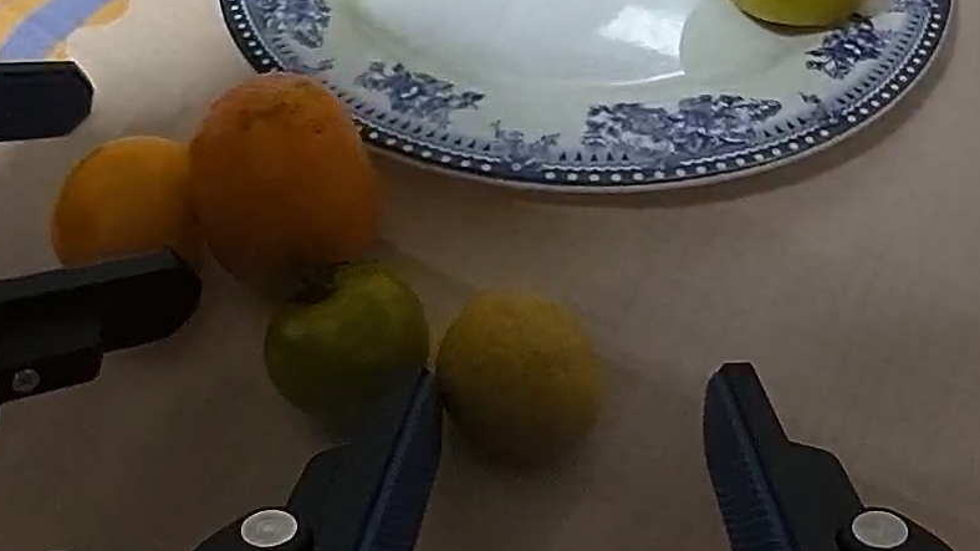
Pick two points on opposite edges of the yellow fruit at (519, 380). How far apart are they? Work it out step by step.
Real size ≈ 3.0 cm
Endpoints: (519, 292), (519, 464)
Apparent size = 464 - 292 = 172 px
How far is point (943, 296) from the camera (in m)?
0.15
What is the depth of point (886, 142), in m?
0.18
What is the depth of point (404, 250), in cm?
15.7
